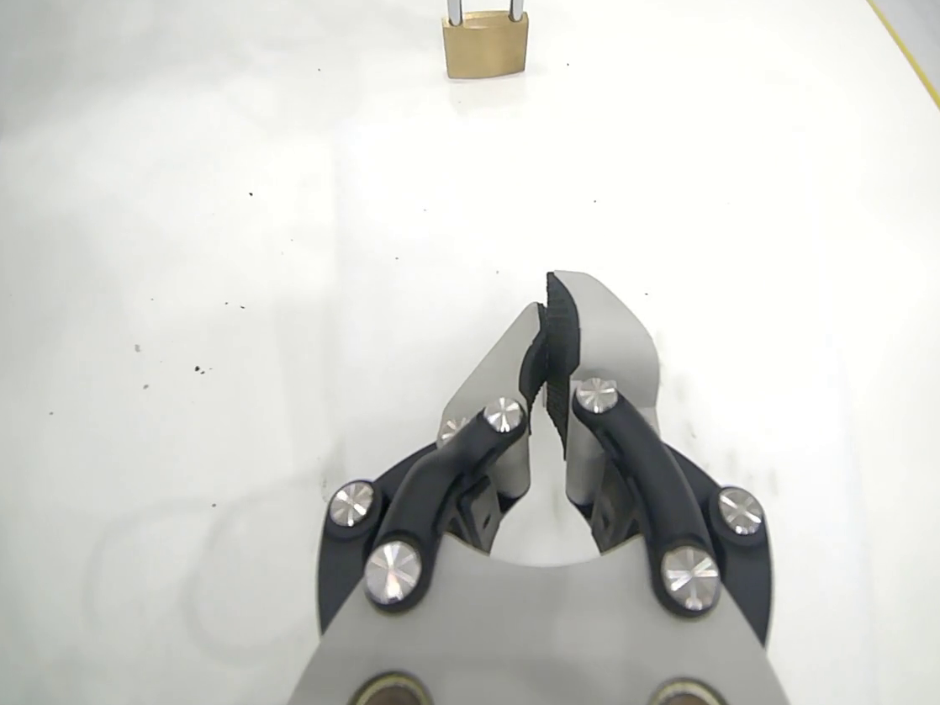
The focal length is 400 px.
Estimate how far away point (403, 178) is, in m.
0.20
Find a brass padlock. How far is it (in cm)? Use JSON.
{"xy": [483, 44], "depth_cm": 20.9}
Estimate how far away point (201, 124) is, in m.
0.20
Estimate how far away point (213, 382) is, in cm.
16.3
